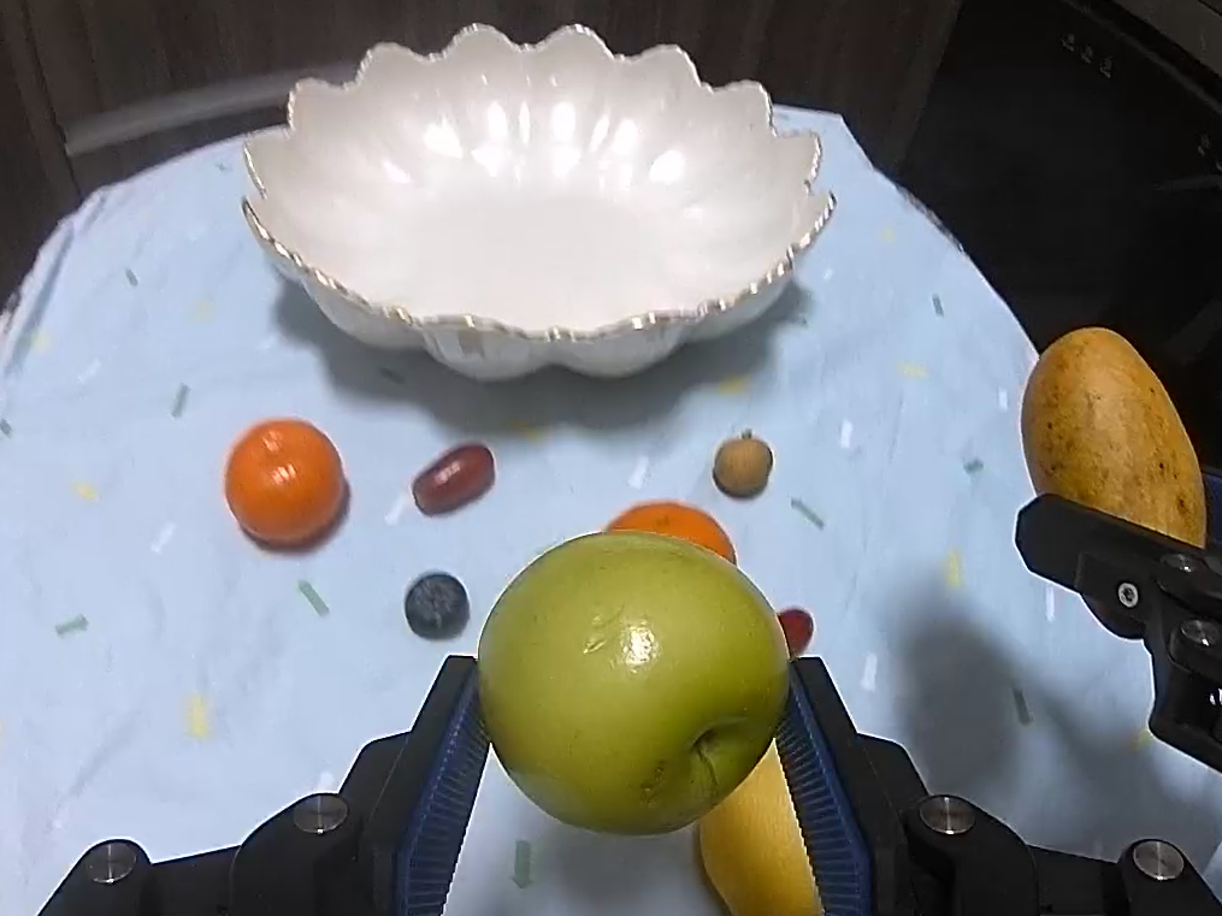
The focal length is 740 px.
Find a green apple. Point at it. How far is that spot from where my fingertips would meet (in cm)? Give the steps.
Where the fingertips would meet: pixel (630, 681), depth: about 13.1 cm
Green apple: pixel (630, 660), depth: about 9.5 cm
Forward = object depth - fingertip depth = 9.5 - 13.1 = -3.6 cm
Right of the fingertips: about 0.0 cm
Down from the fingertips: about -1.2 cm
Total distance = sqrt(forward^2 + right^2 + down^2) = sqrt((-3.6)^2 + 0.0^2 + (-1.2)^2) = 3.8 cm
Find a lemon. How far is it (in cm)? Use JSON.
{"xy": [750, 834], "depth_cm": 17.5}
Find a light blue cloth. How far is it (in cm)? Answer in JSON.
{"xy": [148, 677], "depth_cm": 21.2}
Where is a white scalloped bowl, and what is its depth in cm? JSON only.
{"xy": [490, 204], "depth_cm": 38.4}
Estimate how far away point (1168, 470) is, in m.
0.137
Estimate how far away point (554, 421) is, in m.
0.304
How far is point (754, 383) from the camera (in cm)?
32.6
